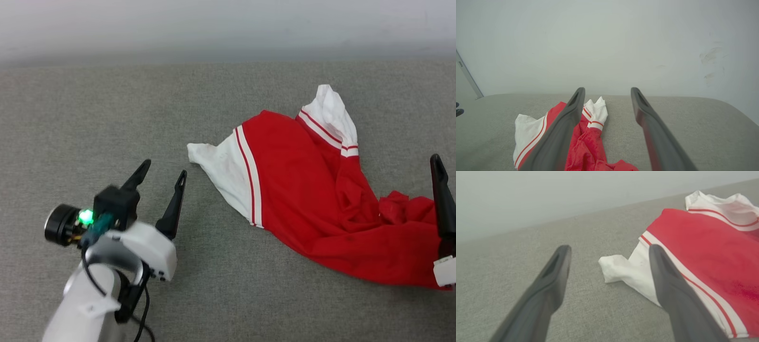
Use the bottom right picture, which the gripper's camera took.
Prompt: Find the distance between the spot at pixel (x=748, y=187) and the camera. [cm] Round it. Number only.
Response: 43

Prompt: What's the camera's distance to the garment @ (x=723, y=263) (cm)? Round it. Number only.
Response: 22

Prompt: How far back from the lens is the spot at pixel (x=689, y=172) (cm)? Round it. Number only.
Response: 57

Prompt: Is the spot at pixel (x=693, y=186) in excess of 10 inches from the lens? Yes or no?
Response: yes

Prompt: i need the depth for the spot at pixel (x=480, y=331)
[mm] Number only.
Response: 211

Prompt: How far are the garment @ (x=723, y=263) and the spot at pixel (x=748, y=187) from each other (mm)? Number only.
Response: 341

